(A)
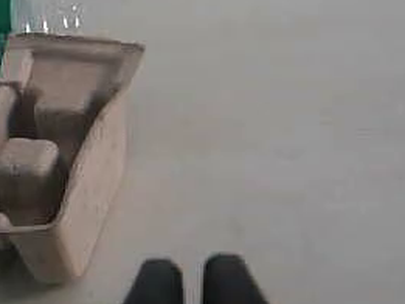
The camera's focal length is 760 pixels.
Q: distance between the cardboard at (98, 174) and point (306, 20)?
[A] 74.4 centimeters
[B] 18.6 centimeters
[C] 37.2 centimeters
B
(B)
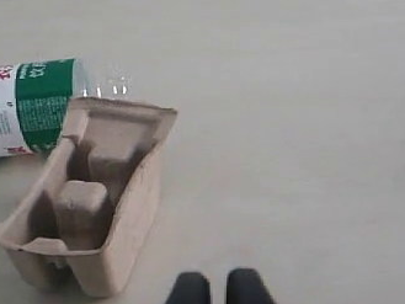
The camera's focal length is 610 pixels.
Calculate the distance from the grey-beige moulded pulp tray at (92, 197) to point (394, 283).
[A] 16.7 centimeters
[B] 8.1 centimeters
A
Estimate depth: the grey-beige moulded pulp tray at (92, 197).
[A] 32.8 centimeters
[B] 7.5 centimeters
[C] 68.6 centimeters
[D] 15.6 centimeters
A
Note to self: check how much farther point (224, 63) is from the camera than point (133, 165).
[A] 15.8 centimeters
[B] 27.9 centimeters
A
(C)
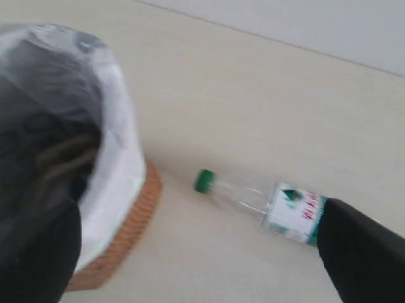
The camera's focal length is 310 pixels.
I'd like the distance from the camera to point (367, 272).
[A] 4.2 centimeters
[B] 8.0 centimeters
B
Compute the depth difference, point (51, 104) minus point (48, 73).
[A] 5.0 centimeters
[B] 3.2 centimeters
A
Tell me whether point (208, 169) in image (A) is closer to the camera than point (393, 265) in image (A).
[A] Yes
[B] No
B
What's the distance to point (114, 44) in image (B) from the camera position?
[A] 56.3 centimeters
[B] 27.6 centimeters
A
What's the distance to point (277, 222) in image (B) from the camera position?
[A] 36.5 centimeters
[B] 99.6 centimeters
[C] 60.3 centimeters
A
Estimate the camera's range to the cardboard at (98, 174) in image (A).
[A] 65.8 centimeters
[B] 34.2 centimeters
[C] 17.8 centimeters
B
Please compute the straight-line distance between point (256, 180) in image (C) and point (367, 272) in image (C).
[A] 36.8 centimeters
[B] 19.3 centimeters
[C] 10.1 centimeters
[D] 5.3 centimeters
A
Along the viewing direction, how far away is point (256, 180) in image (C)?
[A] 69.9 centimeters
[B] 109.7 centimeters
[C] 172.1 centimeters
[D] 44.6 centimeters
D
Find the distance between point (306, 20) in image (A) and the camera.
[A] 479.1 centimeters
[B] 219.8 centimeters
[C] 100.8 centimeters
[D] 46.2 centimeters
D
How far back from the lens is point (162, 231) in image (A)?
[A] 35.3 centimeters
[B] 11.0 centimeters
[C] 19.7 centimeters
A
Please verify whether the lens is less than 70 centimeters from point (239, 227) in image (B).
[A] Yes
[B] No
A
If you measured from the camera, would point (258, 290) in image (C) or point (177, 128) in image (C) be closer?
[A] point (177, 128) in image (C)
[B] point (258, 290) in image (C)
B
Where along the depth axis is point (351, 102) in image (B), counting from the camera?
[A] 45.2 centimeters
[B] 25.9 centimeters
A
